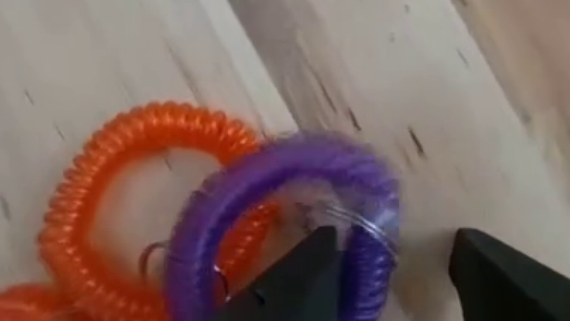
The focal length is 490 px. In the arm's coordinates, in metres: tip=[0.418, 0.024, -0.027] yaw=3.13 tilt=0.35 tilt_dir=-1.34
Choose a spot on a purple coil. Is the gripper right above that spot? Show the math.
Purple coil: at (309, 158)
Going straight down, the gripper lands at: (402, 244)
Error right in the image ~ -0.019 m
Error up in the image ~ 0.020 m
Image right, in the arm's axes = (cos(yaw), sin(yaw)) = (cos(3.13), sin(3.13)) = (-1.000, 0.012)
Image up, in the arm's axes = (-sin(yaw), cos(yaw)) = (-0.012, -1.000)
Move = error right * image right + error up * image up = -0.019 * (-1.000, 0.012) + 0.020 * (-0.012, -1.000) = (0.019, -0.020) m
Goal = tip + move = (0.418, 0.024) + (0.019, -0.020) = (0.437, 0.004) m
Length of the move = sqrt(0.019**2 + (-0.020)**2) = 0.028 m
Lined up (within 0.02 m)? 0.028 >= 0.02, so no
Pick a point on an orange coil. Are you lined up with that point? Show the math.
Orange coil: at (26, 315)
Going straight down, the gripper lands at: (402, 244)
Error right in the image ~ -0.080 m
Error up in the image ~ -0.015 m
Image right, in the arm's axes = (cos(yaw), sin(yaw)) = (cos(3.13), sin(3.13)) = (-1.000, 0.012)
Image up, in the arm's axes = (-sin(yaw), cos(yaw)) = (-0.012, -1.000)
Move = error right * image right + error up * image up = -0.080 * (-1.000, 0.012) + (-0.015) * (-0.012, -1.000) = (0.080, 0.014) m
Goal = tip + move = (0.418, 0.024) + (0.080, 0.014) = (0.498, 0.038) m
Length of the move = sqrt(0.080**2 + 0.014**2) = 0.081 m
Lined up (within 0.02 m)? 0.081 >= 0.02, so no
